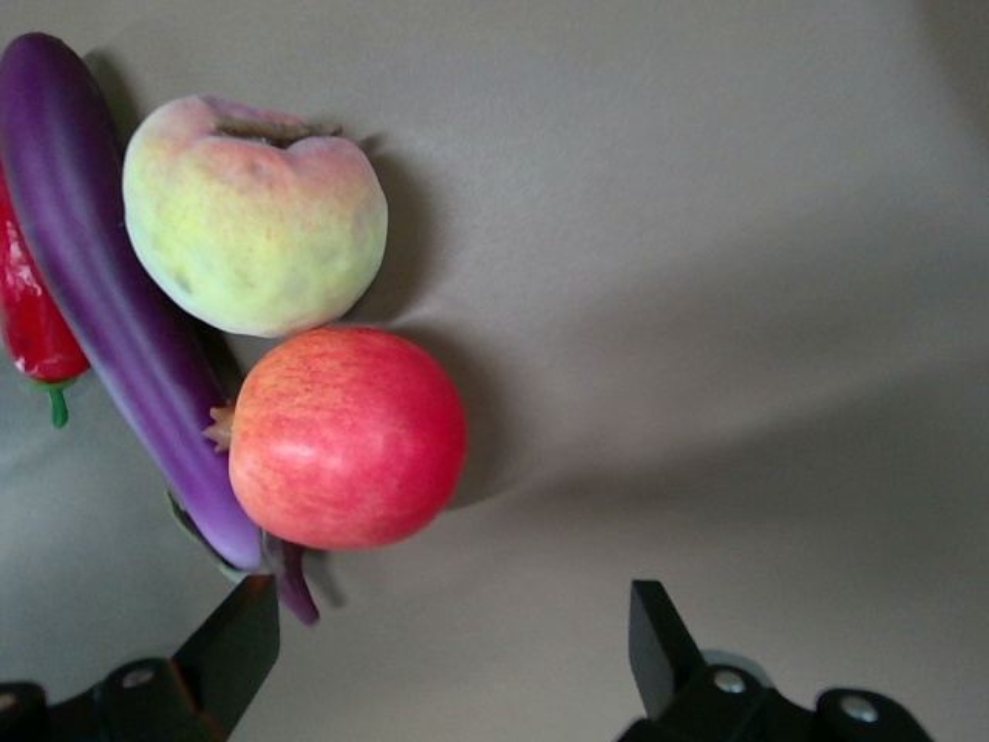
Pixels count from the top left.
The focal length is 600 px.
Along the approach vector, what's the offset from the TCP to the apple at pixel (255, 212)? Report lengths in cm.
1.5
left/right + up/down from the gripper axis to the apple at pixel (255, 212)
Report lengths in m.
left: 0.057 and up: 0.104
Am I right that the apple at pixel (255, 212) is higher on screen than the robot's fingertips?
yes
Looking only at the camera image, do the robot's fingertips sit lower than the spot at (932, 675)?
no
